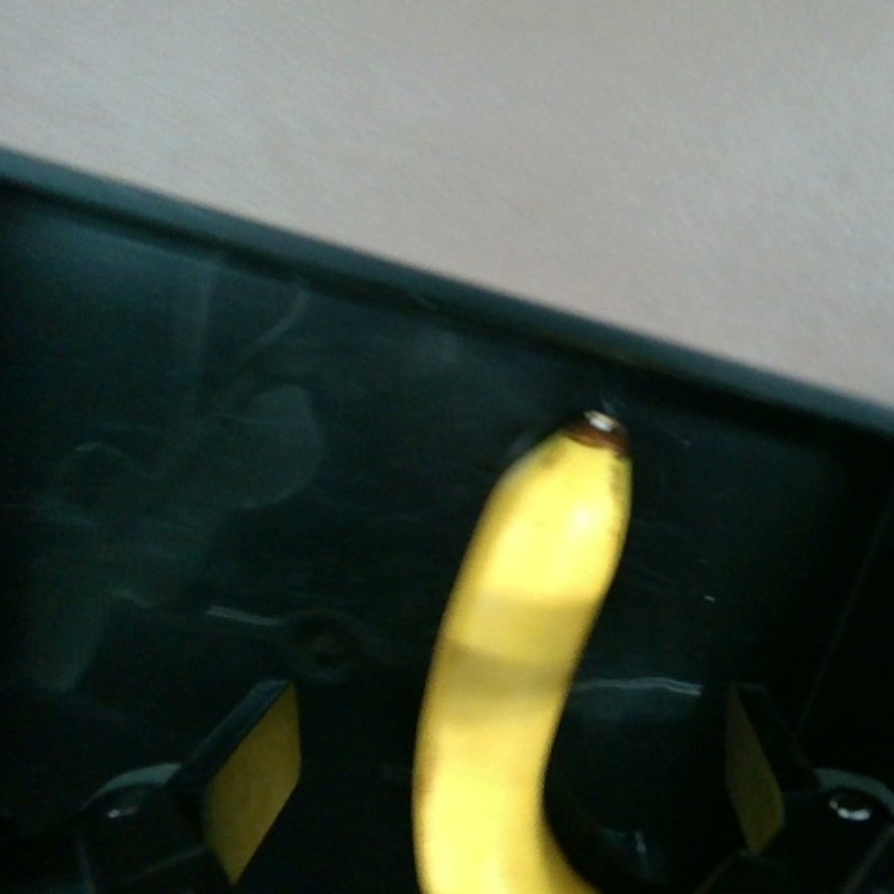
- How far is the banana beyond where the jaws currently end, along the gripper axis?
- ~13 mm
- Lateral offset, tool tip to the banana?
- right 7 mm
